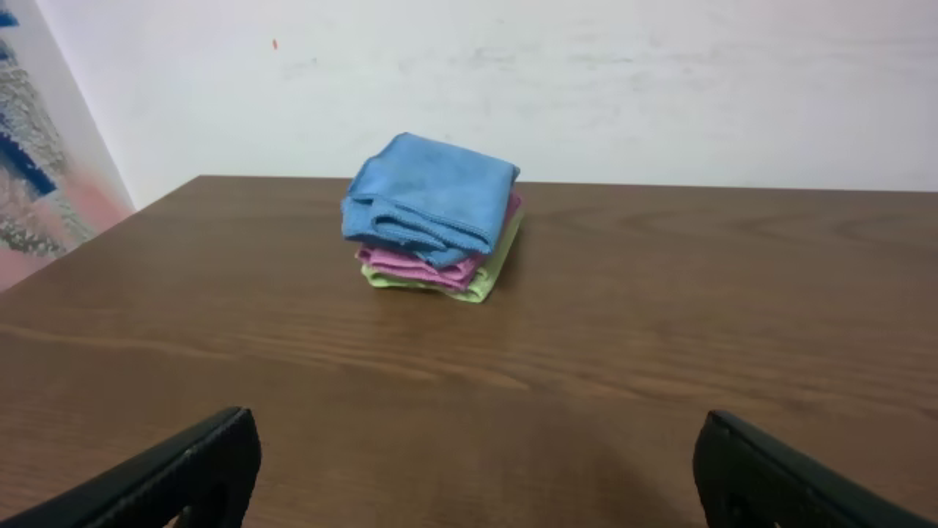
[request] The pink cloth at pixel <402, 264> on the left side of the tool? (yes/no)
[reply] Yes
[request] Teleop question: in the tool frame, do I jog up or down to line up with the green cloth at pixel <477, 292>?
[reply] Down
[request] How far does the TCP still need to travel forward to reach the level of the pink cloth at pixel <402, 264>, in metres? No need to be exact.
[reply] About 0.28m
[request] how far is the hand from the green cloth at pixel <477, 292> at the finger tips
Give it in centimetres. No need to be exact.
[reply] About 31cm
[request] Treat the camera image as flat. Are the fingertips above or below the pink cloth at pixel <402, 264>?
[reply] Below
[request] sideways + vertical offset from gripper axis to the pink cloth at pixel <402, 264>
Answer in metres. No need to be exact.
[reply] Left: 0.06m, down: 0.10m
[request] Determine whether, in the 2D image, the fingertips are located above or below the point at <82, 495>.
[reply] Above
